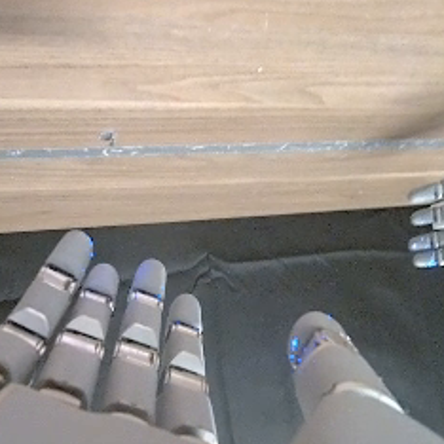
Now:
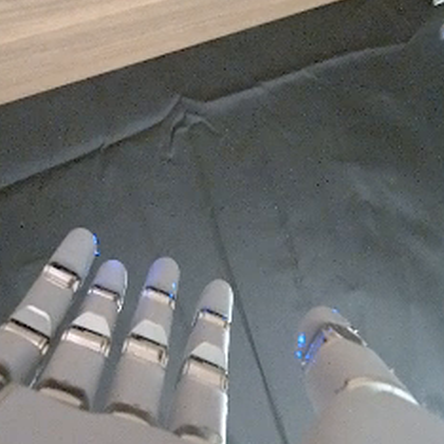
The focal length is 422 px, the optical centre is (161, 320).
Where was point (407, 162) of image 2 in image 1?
[403, 351]
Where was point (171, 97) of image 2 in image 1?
[200, 253]
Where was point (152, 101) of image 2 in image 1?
[183, 253]
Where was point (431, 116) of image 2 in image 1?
[427, 316]
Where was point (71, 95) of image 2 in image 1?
[117, 234]
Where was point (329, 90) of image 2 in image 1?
[336, 276]
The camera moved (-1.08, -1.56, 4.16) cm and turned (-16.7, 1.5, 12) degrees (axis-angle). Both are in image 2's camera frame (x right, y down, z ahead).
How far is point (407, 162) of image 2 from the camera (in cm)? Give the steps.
In image 1: (403, 351)
Lens distortion: small, but non-square pixels can throw off triangulation
Estimated depth ≈ 66.8 cm
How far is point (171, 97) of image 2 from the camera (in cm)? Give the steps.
In image 1: (200, 253)
Lens distortion: small, but non-square pixels can throw off triangulation
Estimated depth ≈ 55.9 cm
